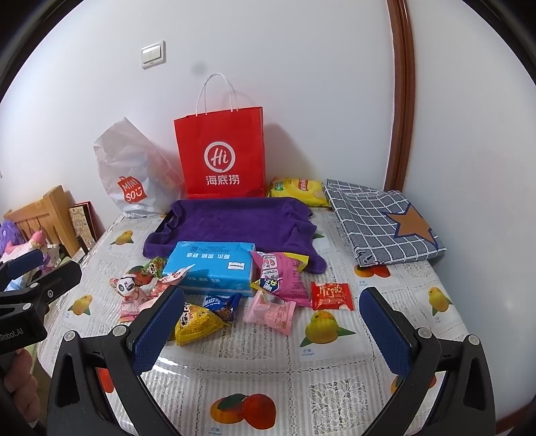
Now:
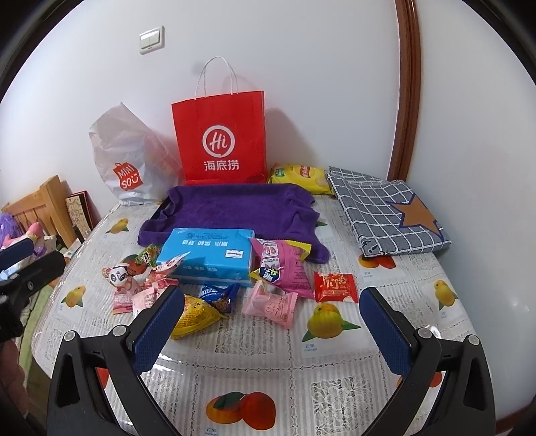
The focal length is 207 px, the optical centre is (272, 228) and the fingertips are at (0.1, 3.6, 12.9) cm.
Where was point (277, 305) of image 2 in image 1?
[276, 313]
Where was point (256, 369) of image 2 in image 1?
[257, 372]
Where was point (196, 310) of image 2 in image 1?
[201, 318]
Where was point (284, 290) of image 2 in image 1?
[283, 299]
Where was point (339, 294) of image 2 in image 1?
[334, 302]
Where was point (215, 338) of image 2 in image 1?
[219, 344]
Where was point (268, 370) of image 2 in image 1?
[268, 373]
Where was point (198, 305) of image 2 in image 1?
[203, 313]
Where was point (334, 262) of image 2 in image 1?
[330, 272]
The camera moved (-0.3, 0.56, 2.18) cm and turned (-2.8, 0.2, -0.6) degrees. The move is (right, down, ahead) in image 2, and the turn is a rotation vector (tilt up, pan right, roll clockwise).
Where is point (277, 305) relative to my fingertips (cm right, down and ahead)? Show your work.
Same point in image 1: (276, 313)
Lens distortion: small
Corrected for the turn = (276, 313) rotated by (2.8, -0.2, 0.6) degrees = (274, 301)
Parallax in y = 301 − 305 = -4 px, too small to triangulate
Depth ≈ 27.0 cm
Right of the camera ≈ 0.7 cm
Down from the camera ≈ 10.5 cm
Offset = (right, down, depth) − fingertips = (0.7, 10.5, 27.0) − (0.1, 3.6, 12.9) = (0.6, 6.9, 14.1) cm
Between the fingers? no
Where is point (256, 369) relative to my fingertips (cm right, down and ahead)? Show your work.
Same point in image 1: (257, 372)
Lens distortion: too large to triangulate
Depth ≈ 21.2 cm
Right of the camera ≈ -2.0 cm
Down from the camera ≈ 17.4 cm
Offset = (right, down, depth) − fingertips = (-2.0, 17.4, 21.2) − (0.1, 3.6, 12.9) = (-2.1, 13.8, 8.3) cm
Between the fingers? no
